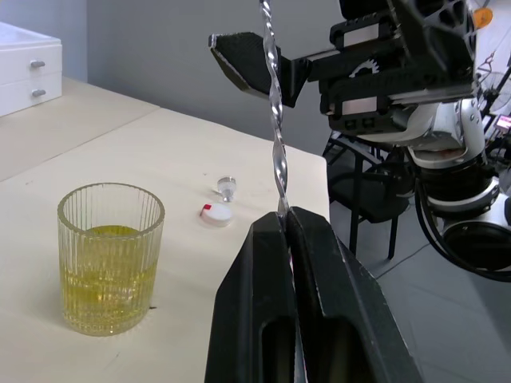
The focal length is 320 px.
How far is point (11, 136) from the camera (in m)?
0.448
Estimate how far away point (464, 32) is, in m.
0.134
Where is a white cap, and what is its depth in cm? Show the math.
Location: (217, 215)
Edges: (200, 215), (232, 215)
Span in the image = 232 - 200 = 32 px
Real span ≈ 4.0 cm
Distance from the camera = focal length * real span / span in the image = 320 * 4.0 / 32 = 40.0 cm
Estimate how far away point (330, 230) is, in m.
0.075
